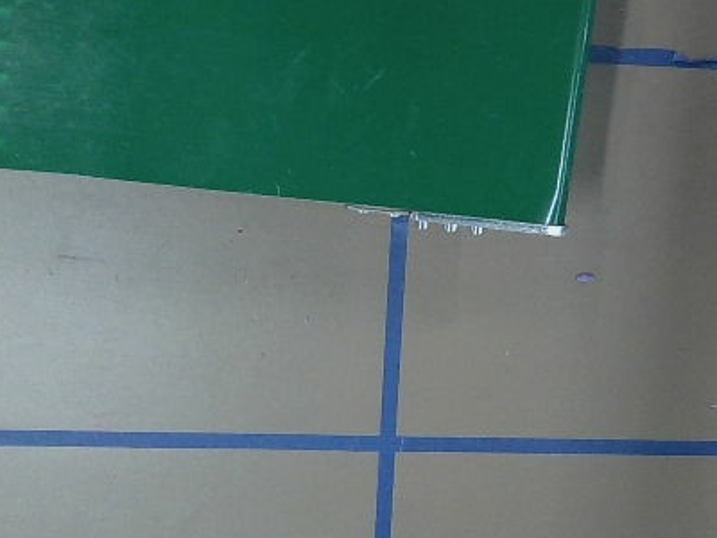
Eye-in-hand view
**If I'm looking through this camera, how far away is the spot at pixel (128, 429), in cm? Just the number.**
51.3

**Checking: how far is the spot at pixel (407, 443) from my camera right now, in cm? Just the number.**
51.6

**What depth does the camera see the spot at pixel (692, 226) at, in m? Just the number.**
0.490

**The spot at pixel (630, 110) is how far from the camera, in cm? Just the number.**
47.5

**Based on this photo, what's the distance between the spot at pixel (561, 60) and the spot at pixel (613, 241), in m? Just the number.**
0.136

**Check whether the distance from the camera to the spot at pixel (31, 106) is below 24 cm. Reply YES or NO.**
NO

